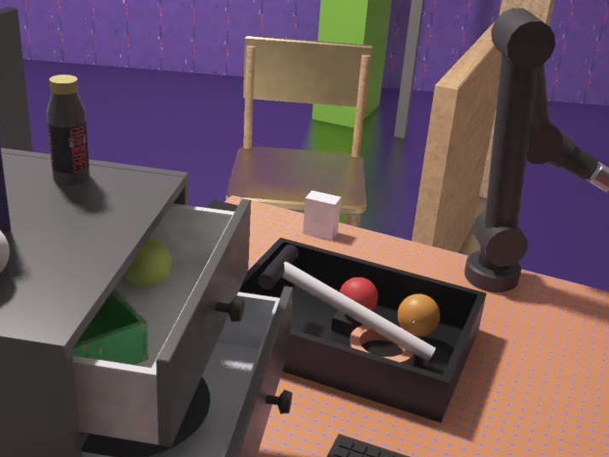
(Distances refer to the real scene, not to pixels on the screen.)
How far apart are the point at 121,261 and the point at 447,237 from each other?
6.899 feet

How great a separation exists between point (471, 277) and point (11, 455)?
951 millimetres

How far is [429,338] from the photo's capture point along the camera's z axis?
1.334m

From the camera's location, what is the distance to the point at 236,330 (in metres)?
1.059

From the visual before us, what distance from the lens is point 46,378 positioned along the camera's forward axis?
2.294ft

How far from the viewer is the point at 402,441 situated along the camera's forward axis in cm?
111.9

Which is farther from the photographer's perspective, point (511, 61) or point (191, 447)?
point (511, 61)

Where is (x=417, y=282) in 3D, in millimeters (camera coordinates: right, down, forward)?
(193, 92, 1365)

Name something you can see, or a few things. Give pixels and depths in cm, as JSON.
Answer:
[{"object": "box", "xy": [321, 215], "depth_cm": 159.2}, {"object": "hammer", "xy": [339, 301], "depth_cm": 125.4}, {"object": "bottle", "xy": [67, 131], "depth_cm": 91.2}]

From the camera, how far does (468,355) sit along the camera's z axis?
130.4 centimetres

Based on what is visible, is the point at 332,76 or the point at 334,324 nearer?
the point at 334,324

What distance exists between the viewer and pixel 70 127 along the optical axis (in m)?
0.911

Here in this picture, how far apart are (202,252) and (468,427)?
18.49 inches

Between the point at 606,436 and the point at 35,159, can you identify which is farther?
the point at 606,436

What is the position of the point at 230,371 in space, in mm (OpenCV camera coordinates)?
(-94, 183, 1022)

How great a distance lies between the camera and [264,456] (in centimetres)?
107.7

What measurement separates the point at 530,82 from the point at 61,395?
922mm

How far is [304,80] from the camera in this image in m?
2.685
